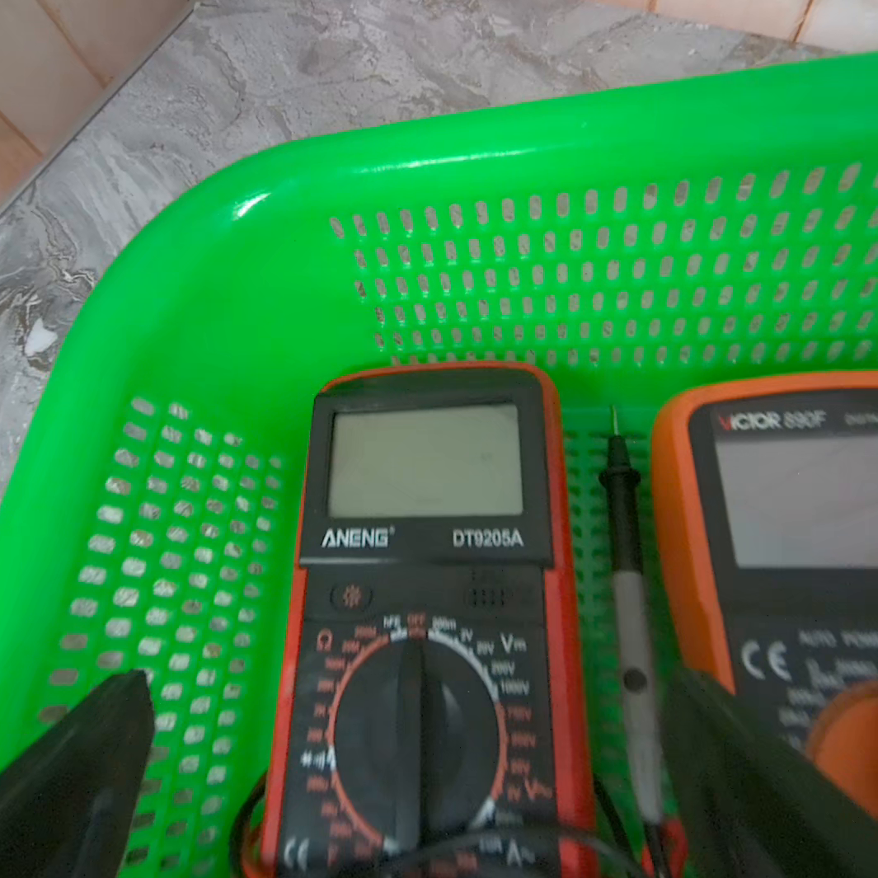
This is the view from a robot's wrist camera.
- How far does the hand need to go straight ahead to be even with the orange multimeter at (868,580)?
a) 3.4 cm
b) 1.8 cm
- a)
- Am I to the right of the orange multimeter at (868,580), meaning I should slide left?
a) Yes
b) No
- b)
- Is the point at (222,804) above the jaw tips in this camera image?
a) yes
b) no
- b)
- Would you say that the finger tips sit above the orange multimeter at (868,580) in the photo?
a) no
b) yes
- a)
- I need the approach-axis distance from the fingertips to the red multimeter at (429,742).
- 2.7 cm
